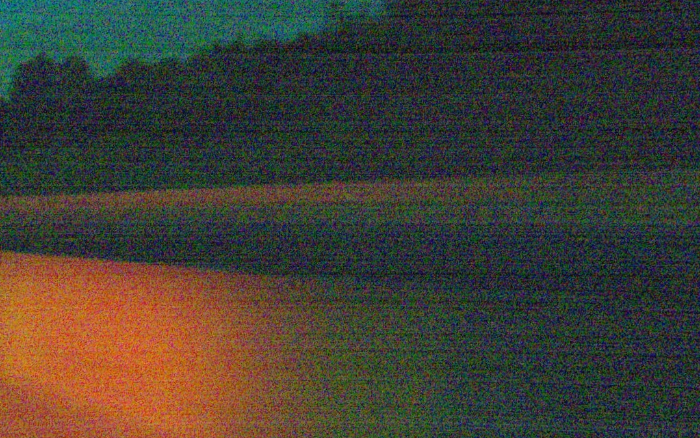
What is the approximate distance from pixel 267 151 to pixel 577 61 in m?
18.4

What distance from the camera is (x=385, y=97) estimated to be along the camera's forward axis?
4002 centimetres

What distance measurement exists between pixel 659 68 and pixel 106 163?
4174 cm

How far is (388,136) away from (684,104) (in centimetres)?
1418

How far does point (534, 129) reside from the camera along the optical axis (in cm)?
2928

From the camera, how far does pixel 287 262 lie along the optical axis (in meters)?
5.04

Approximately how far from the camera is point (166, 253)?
18.1 feet

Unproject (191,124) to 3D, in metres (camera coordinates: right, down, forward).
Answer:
(-12.15, -7.01, 48.73)

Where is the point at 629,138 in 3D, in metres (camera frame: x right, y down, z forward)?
(10.92, -3.06, 25.92)

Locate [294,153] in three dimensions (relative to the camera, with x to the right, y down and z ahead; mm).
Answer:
(-3331, -3771, 38172)

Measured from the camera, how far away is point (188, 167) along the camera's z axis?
144 ft

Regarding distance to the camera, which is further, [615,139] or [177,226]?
[615,139]

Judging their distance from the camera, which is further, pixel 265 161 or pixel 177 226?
pixel 265 161

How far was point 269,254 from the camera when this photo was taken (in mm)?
4769

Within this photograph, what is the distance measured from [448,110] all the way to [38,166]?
1784 inches

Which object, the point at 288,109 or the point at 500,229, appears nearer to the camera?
the point at 500,229

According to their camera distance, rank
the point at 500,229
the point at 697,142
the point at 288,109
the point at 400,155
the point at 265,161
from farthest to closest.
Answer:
the point at 288,109 → the point at 265,161 → the point at 400,155 → the point at 697,142 → the point at 500,229

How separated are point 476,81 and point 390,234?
33.4 m

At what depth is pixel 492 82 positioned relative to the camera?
35578 mm

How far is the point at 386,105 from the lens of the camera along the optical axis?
38.6m

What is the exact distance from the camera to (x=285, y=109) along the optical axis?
43.0 m

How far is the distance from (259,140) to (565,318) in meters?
41.9

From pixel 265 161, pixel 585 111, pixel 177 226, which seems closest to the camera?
pixel 177 226
